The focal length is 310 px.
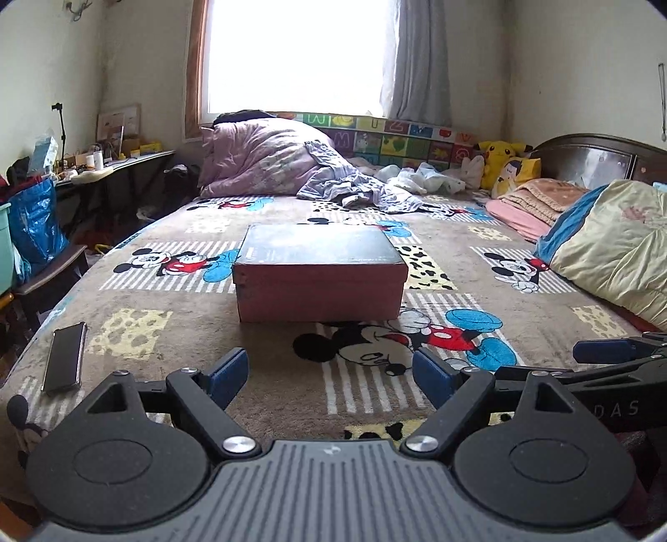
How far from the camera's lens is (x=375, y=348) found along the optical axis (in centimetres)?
47.5

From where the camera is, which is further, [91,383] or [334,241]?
[334,241]

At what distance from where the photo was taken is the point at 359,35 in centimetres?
159.6

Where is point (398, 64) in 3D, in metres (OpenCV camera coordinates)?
(0.421, -1.320, 1.580)

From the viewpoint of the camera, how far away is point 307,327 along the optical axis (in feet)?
1.681

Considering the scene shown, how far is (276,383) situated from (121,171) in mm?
2154

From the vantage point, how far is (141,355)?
40.5 centimetres

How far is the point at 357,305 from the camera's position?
52.5cm

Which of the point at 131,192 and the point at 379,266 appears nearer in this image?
the point at 379,266

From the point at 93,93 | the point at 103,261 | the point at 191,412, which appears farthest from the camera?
the point at 93,93

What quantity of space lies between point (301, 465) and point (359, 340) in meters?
0.443

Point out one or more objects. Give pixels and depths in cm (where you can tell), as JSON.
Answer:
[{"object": "box", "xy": [318, 274], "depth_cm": 49.1}, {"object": "yellow plush toy", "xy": [498, 160], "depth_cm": 172.9}, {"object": "phone", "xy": [64, 360]}, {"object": "cluttered desk", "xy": [124, 160]}, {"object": "bed", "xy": [175, 300], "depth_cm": 55.3}, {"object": "heaped purple quilt", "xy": [259, 158], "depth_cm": 139.1}]

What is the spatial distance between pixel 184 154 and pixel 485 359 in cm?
205.9

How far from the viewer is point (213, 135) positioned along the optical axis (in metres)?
1.411

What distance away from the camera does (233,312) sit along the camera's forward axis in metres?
0.537

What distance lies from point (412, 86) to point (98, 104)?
7.212 feet

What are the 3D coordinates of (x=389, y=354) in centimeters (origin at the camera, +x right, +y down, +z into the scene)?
(9.0, 11.8, 46.3)

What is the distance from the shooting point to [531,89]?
1.492 meters
